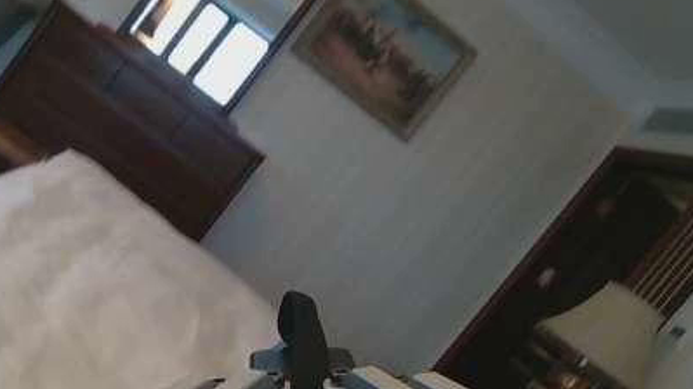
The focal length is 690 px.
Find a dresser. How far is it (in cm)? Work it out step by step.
Pixel: (84, 89)
Edge pixels: (22, 48), (235, 195)
Span in pixels = sqrt((235 - 22)**2 + (195 - 48)**2) = 259 px
Physical span ~ 113.6 cm
Depth = focal length * physical span / span in pixels = 690 * 113.6 / 259 = 302.6 cm
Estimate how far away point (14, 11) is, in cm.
296.2
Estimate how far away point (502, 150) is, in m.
3.72
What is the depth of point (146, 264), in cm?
123.1
